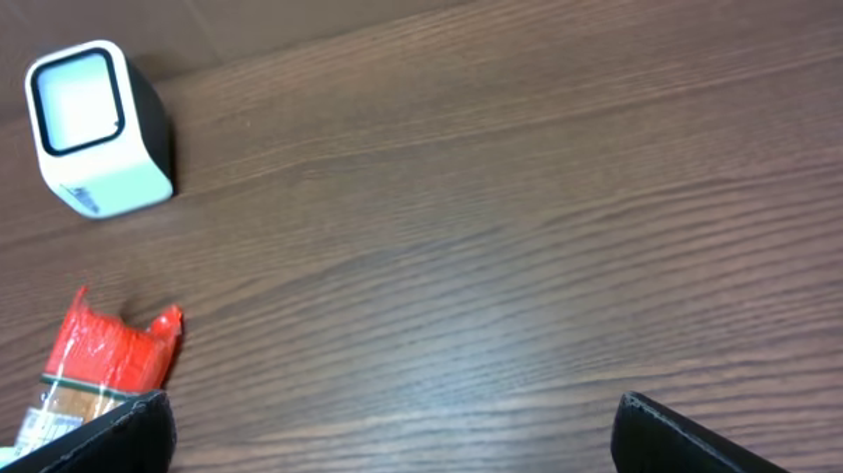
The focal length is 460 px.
The gripper must shift which way to line up with the red-wrapped spaghetti packet at (109, 358), left or right? left
Advance the TCP 3 inches along its approach direction: would it remain short of the red-wrapped spaghetti packet at (109, 358)? Reply YES or NO. YES
